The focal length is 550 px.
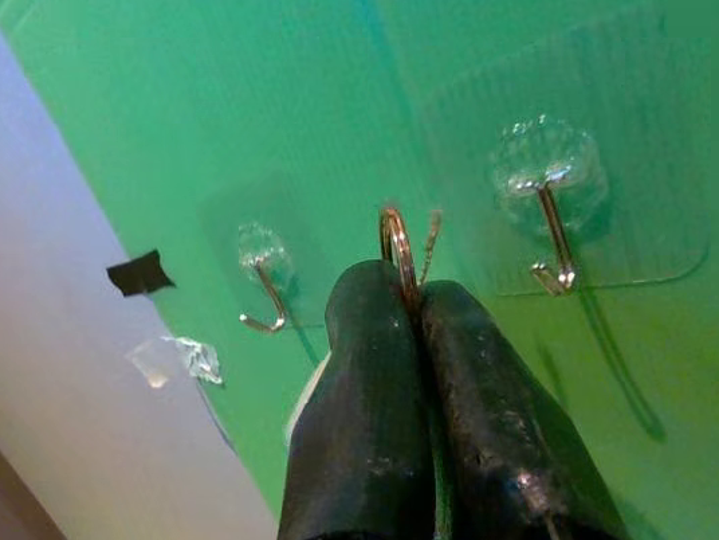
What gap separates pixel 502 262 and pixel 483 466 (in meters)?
0.100

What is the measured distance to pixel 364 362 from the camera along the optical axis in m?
0.068

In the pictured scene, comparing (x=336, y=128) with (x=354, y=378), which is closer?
(x=354, y=378)

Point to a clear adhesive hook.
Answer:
[550,206]

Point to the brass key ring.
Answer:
[399, 237]

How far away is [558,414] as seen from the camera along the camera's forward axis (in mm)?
65

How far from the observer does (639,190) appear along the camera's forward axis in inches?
4.85

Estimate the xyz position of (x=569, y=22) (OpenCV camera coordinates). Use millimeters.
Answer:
(44, -52, 114)

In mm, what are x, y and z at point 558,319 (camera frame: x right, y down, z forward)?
(55, 14, 150)

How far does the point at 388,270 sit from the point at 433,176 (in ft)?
0.227

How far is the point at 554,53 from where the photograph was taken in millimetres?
118

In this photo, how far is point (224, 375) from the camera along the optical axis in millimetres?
300

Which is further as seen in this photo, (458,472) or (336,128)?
(336,128)

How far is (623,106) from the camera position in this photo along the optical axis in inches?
4.58

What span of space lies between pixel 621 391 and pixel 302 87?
5.13 inches

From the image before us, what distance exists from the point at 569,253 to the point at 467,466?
0.093 m

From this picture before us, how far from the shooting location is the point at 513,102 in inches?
5.11

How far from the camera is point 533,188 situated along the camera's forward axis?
0.136 meters

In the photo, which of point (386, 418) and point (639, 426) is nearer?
point (386, 418)
